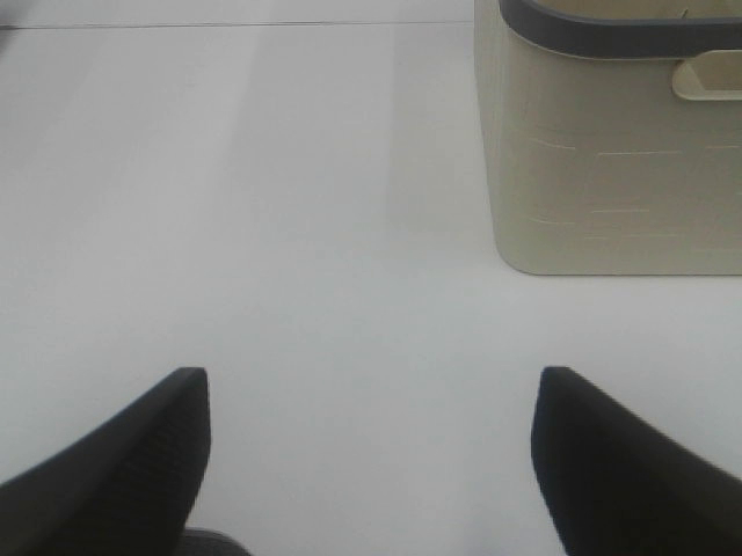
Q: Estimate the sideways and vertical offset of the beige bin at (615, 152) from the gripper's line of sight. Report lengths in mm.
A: 146 mm to the right and 9 mm up, roughly.
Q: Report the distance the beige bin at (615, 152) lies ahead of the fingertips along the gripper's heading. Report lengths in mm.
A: Something like 234 mm.
